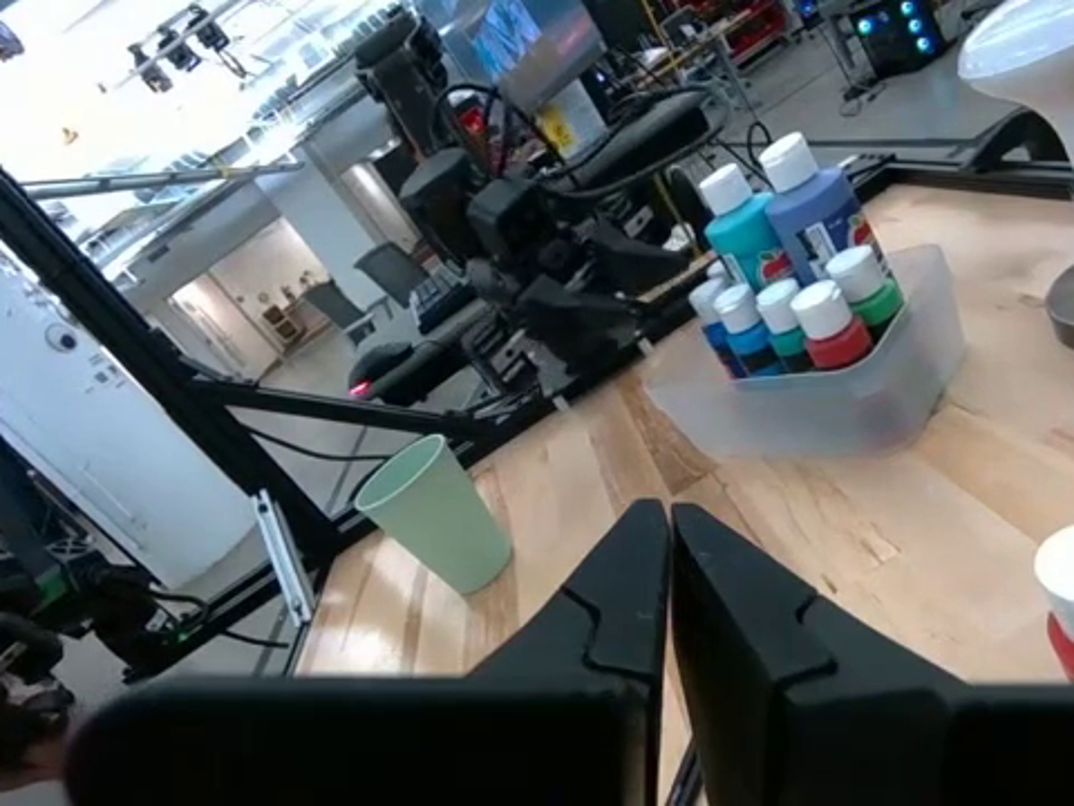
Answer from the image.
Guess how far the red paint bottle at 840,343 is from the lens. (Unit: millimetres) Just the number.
392
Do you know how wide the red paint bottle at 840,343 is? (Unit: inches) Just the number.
1.1
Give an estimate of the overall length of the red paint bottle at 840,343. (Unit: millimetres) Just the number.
48
